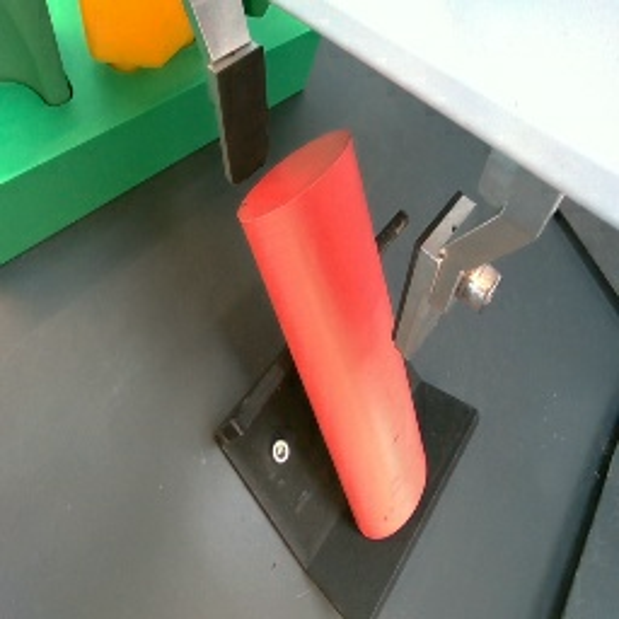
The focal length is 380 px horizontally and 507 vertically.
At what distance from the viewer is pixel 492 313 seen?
30.3 centimetres

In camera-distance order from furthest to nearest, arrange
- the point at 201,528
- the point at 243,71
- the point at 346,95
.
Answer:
1. the point at 346,95
2. the point at 201,528
3. the point at 243,71

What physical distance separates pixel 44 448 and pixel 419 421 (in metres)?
0.212

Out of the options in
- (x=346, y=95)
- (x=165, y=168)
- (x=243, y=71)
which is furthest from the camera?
(x=346, y=95)

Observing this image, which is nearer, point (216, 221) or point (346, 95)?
point (216, 221)

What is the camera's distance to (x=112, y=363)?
0.207 metres

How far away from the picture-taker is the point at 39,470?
186 mm

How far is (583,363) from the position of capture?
32.4cm

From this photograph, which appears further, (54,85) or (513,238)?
(54,85)

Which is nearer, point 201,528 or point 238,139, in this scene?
point 238,139

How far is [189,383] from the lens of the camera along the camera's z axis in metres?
0.218

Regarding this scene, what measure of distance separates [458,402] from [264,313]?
131 mm

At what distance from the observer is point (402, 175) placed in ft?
0.998

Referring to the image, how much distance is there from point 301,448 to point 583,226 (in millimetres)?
308

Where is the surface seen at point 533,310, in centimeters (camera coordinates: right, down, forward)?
(19.6, 0.1, 31.8)

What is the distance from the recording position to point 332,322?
5.73 inches

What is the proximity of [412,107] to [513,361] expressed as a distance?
0.591ft

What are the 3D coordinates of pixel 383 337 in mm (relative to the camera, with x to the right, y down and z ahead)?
(35, 9, 163)

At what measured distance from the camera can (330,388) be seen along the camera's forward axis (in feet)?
0.524

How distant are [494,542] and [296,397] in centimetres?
16.2

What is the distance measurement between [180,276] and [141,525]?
0.106 metres

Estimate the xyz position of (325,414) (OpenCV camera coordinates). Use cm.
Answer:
(1.0, 3.6, 16.9)

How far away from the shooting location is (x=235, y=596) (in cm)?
20.2
